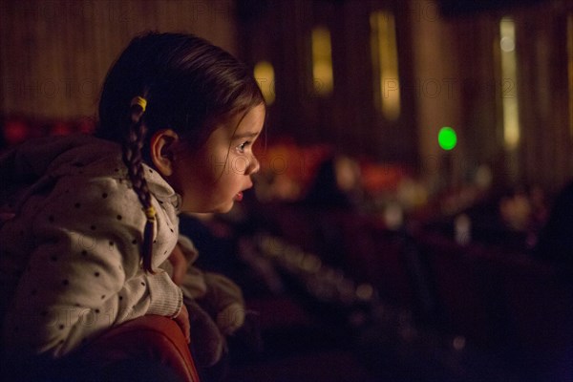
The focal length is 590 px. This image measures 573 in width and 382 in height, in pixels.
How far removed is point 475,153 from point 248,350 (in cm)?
545

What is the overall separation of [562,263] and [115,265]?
149 centimetres

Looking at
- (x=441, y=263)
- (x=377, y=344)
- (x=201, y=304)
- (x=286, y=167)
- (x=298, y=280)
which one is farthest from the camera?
(x=286, y=167)

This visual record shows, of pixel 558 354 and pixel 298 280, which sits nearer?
pixel 558 354

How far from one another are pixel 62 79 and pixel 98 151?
6125mm

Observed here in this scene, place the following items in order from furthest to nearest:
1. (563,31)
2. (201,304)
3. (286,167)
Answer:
(286,167)
(563,31)
(201,304)

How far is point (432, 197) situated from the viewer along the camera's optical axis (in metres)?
5.92

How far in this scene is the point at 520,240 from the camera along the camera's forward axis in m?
2.38

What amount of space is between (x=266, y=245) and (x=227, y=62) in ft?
12.7

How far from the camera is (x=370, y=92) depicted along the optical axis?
22.7ft

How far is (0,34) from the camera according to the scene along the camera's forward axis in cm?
595

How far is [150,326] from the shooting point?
0.73 metres

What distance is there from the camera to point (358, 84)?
704cm

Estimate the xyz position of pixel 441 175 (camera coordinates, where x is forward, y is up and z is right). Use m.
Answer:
(6.46, 0.17, 1.71)

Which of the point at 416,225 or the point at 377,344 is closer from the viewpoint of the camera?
the point at 416,225

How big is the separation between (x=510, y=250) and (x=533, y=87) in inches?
169

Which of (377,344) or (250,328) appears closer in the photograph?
(250,328)

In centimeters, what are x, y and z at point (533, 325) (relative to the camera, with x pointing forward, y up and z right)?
(203, -46, 85)

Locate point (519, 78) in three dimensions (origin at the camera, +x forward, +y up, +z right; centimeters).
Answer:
(598, 115, 237)

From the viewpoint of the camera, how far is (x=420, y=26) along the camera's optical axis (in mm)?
6379

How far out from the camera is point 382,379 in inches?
89.8

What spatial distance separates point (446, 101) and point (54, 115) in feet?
14.2

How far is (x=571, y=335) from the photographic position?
1.83 meters
